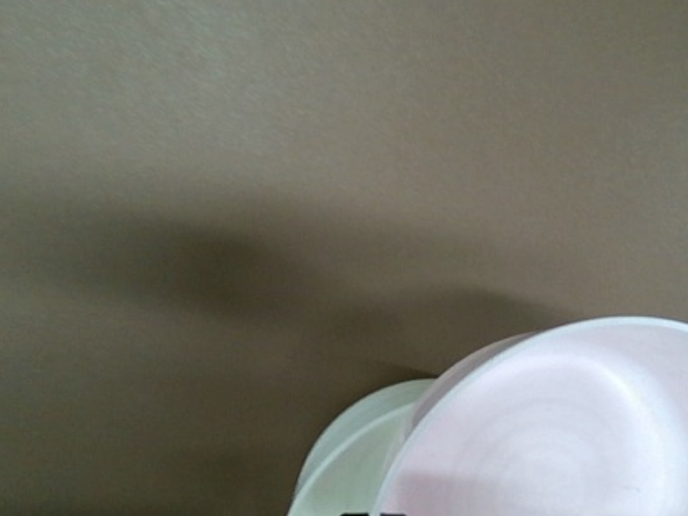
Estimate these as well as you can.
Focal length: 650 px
point [554, 352] or point [215, 64] nearer to camera
Tell me briefly. Looks like point [554, 352].
Along the viewing direction, how far away is point [221, 131]? [centimetres] Tell me briefly. Looks like 22.4cm.
Guess how far point [474, 27] is from the lens. [centimetres] Answer in a sentence. That's 23.2cm.
